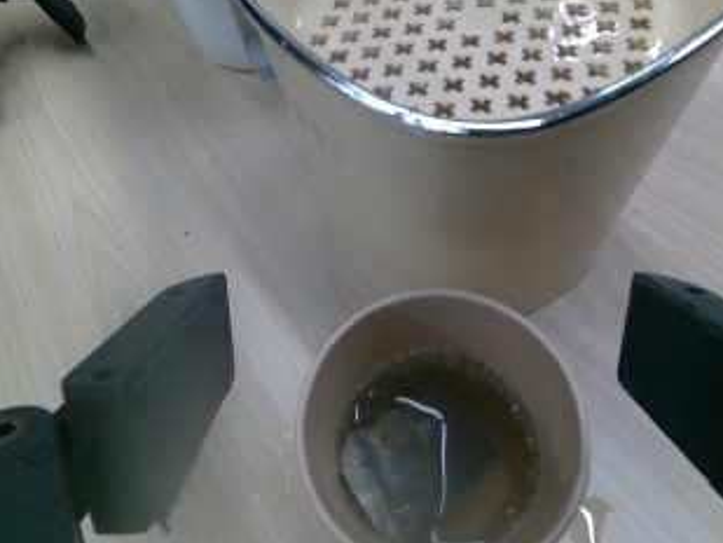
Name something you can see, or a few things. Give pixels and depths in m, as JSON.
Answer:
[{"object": "paper cup", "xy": [443, 420], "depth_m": 0.161}, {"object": "soaked teabag", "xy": [401, 464], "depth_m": 0.154}]

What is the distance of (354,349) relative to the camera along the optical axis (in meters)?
0.152

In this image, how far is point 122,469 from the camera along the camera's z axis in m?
0.066

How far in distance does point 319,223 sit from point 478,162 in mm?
153

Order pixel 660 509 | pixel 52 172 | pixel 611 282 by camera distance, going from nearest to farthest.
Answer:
pixel 660 509 < pixel 611 282 < pixel 52 172

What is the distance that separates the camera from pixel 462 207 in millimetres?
144

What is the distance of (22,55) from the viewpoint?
0.384 metres

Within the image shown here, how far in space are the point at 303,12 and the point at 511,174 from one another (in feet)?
0.355

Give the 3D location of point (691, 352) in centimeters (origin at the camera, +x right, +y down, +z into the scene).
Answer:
(5.2, 1.3, 7.8)

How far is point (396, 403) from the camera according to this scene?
0.164 m

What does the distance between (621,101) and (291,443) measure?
172 millimetres

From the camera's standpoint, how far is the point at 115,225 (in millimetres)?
285

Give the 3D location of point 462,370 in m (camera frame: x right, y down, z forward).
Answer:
(0.033, 0.033, 0.167)

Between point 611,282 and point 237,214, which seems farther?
point 237,214

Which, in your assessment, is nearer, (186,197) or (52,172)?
(186,197)

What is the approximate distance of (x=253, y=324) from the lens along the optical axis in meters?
0.242

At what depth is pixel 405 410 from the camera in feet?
0.535

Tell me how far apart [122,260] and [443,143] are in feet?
0.694
